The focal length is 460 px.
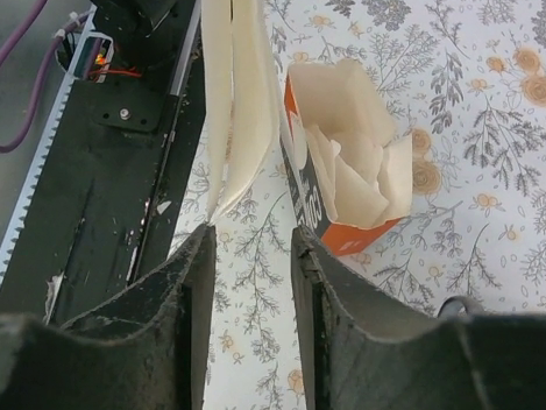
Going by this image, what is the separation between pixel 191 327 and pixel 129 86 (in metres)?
0.424

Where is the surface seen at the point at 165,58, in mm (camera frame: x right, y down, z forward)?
(-115, -157, 479)

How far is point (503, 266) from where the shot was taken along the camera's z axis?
44.5 centimetres

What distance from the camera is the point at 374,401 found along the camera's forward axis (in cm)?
5.9

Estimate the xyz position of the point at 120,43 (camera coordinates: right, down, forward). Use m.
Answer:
(-0.150, -0.158, 0.435)

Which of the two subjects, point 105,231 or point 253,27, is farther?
point 105,231

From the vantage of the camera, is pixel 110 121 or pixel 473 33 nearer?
pixel 110 121

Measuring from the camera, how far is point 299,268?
12.7cm

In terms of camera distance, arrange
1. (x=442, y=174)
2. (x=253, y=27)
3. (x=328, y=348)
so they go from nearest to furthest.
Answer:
(x=328, y=348) → (x=253, y=27) → (x=442, y=174)

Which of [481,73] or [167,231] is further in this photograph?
[481,73]

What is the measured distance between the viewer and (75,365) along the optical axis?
0.145 ft

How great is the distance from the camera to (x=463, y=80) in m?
0.509

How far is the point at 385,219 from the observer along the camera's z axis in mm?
327

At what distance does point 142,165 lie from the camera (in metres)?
0.456

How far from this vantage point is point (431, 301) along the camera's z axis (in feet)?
1.415

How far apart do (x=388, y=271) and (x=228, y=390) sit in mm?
180

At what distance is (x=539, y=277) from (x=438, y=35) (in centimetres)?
28.7

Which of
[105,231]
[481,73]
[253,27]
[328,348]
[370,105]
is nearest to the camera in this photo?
[328,348]

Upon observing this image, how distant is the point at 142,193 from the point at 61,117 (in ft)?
0.412

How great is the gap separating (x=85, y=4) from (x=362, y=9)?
0.328 metres

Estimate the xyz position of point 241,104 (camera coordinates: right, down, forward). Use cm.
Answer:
(-0.8, -2.7, 11.9)

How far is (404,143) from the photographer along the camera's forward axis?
34.4 cm

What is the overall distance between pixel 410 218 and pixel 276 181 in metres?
0.138
